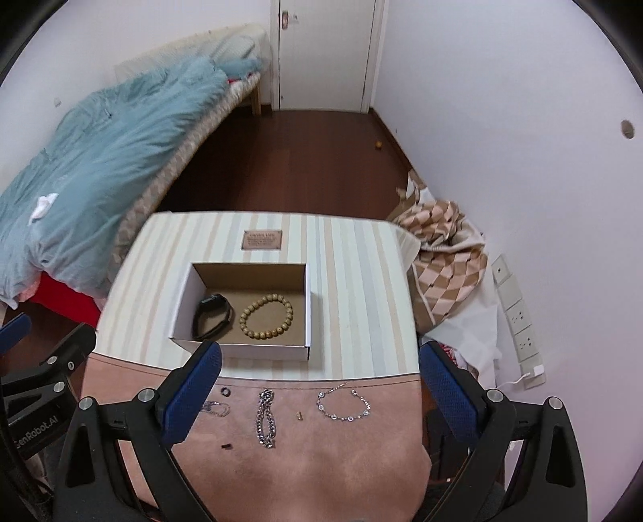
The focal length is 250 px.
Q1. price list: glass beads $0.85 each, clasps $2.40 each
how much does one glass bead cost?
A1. one glass bead costs $0.85.

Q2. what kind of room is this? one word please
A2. bedroom

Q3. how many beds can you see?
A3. just one

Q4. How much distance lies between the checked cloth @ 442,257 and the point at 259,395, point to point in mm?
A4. About 718 millimetres.

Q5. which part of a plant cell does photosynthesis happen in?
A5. the chloroplasts

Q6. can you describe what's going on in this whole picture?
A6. a two-armed gripper setup is reaching over a small table with a striped top and a pinkish-brown leather-like flap at the front. an open box on it holds a black wristband and a beaded bracelet, with more jewelry lying on the flap. behind it there's a bed with blue bedding, a dark wood floor and a white door.

